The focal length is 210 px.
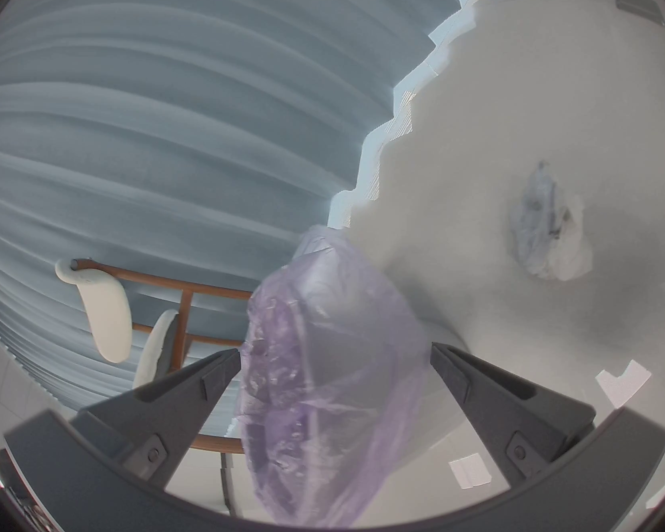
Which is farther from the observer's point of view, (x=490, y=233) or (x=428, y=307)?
(x=428, y=307)

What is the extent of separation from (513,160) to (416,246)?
0.698 ft

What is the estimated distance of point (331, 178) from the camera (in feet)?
1.637

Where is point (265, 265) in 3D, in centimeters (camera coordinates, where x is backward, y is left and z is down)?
(-65.1, 21.4, -0.1)

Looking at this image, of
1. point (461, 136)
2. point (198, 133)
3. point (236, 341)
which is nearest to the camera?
point (461, 136)

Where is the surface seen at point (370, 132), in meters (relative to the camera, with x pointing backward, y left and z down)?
(-0.513, -0.108, -0.377)

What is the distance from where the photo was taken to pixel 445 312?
283 millimetres

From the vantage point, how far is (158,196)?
0.392m

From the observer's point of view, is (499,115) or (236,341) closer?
(499,115)

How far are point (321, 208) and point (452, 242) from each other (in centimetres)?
41.4

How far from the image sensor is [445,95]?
33.0 cm

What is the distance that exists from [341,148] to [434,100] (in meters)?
0.264

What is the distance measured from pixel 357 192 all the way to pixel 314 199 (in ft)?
0.433

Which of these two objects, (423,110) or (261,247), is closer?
(423,110)

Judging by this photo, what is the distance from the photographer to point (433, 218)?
333mm

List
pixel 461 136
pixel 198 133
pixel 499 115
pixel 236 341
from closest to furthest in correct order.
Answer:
pixel 499 115
pixel 461 136
pixel 198 133
pixel 236 341

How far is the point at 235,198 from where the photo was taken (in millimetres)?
488

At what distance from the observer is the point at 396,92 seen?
0.446 m

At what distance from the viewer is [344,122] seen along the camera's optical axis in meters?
0.483

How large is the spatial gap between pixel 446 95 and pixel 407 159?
0.177 m

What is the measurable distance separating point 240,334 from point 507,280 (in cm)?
91.9

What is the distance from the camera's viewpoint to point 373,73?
1.327 feet

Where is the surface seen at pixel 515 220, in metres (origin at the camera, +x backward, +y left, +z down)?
(-0.197, -0.225, -0.052)
